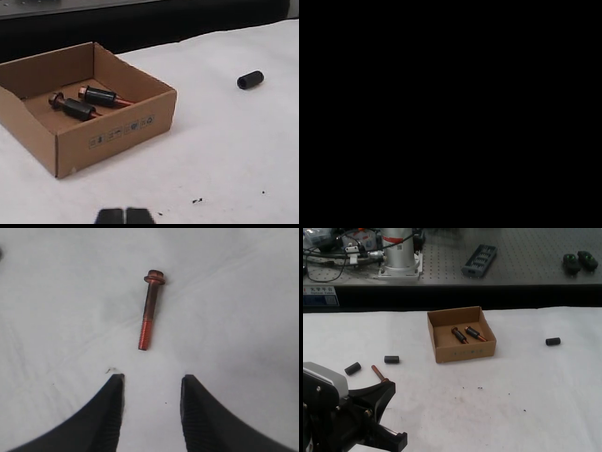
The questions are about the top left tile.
The physical width of the cardboard box @ (111,131) comes out to 178 millimetres.
